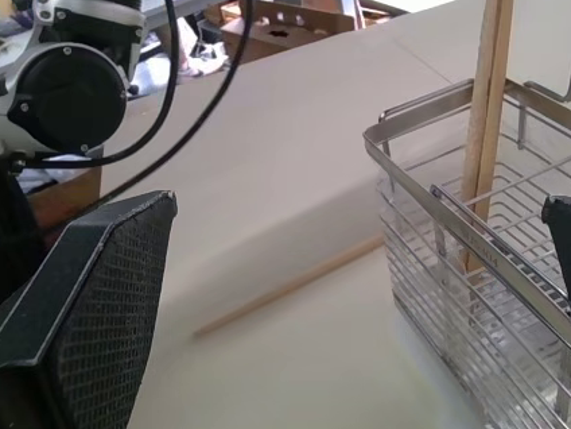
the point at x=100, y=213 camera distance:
8 cm
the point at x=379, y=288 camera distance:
37 cm
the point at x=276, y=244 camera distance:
42 cm
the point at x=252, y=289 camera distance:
39 cm
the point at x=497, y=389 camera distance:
27 cm
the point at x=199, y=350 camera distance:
36 cm
